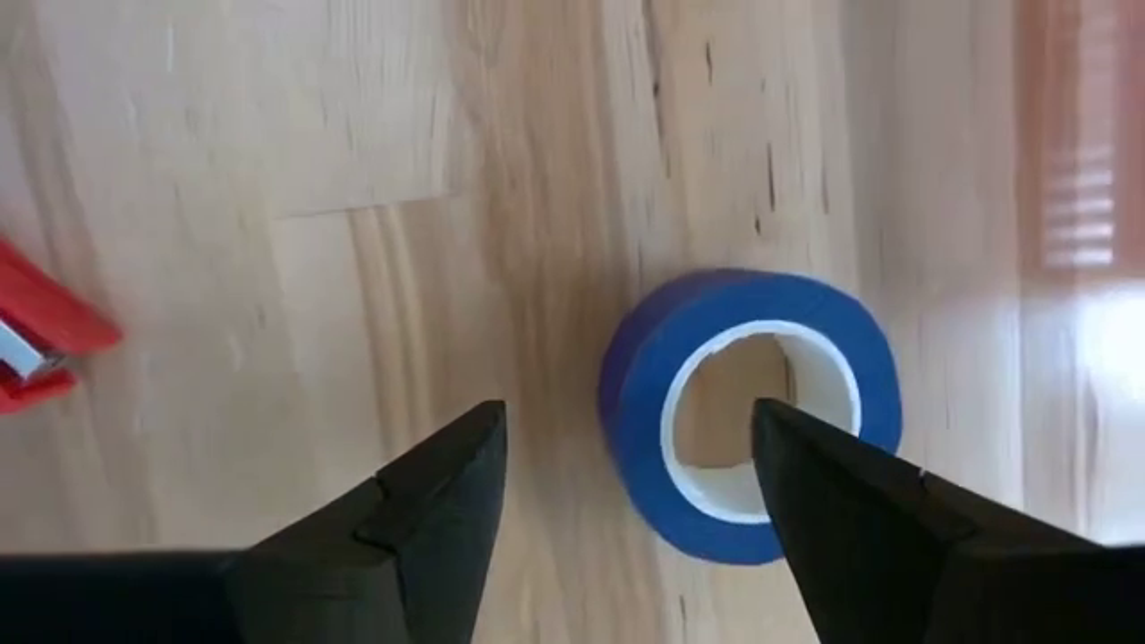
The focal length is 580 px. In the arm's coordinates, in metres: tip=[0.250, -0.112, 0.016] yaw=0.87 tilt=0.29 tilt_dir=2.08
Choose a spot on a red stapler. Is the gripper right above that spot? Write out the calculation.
Red stapler: at (54, 330)
Going straight down, the gripper lands at: (637, 417)
Error right in the picture ≈ -0.114 m
Error up in the picture ≈ 0.015 m
Picture right, in the arm's axes = (cos(yaw), sin(yaw)) = (cos(0.87), sin(0.87)) = (0.645, 0.764)
Picture up, in the arm's axes = (-sin(yaw), cos(yaw)) = (-0.764, 0.645)
Move = error right * picture right + error up * picture up = -0.114 * (0.645, 0.764) + 0.015 * (-0.764, 0.645) = (-0.085, -0.077) m
Target = tip + move = (0.250, -0.112) + (-0.085, -0.077) = (0.165, -0.189) m
Distance to move = sqrt((-0.085)^2 + (-0.077)^2) = 0.115 m
Lined up (within 0.02 m)? 0.115 >= 0.02, so no
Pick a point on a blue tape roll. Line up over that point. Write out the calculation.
Blue tape roll: at (725, 305)
Going straight down, the gripper lands at: (637, 417)
Error right in the picture ≈ 0.017 m
Error up in the picture ≈ 0.021 m
Picture right, in the arm's axes = (cos(yaw), sin(yaw)) = (cos(0.87), sin(0.87)) = (0.645, 0.764)
Picture up, in the arm's axes = (-sin(yaw), cos(yaw)) = (-0.764, 0.645)
Move = error right * picture right + error up * picture up = 0.017 * (0.645, 0.764) + 0.021 * (-0.764, 0.645) = (-0.005, 0.027) m
Target = tip + move = (0.250, -0.112) + (-0.005, 0.027) = (0.245, -0.085) m
Distance to move = sqrt((-0.005)^2 + 0.027^2) = 0.027 m
Lined up already (within 0.02 m)? 0.027 >= 0.02, so no
